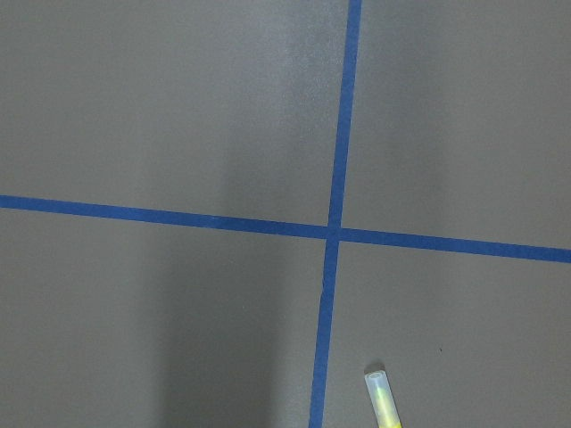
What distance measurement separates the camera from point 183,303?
0.323m

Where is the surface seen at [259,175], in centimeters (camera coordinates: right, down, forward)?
(-2.1, -3.0, 32.7)

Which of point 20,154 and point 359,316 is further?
point 20,154

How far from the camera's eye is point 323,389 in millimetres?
313

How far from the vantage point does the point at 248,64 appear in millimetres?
333

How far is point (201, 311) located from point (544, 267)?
26.4 centimetres

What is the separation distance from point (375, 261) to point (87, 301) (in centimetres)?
22.9

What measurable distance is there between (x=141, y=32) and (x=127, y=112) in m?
0.068

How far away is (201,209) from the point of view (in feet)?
1.074

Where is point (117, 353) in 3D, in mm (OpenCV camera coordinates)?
(-132, 111, 323)

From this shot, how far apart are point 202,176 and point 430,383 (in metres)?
0.237

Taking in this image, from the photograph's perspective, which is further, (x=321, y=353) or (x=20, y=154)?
(x=20, y=154)

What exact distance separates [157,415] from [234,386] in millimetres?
64

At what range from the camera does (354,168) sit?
0.323 meters

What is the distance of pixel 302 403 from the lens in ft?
1.028

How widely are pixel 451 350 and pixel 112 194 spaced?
291 millimetres

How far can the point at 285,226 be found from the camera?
322 millimetres

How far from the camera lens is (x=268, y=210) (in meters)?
0.325

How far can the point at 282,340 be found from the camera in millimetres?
317

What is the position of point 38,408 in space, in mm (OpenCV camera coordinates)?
(-195, 155, 323)
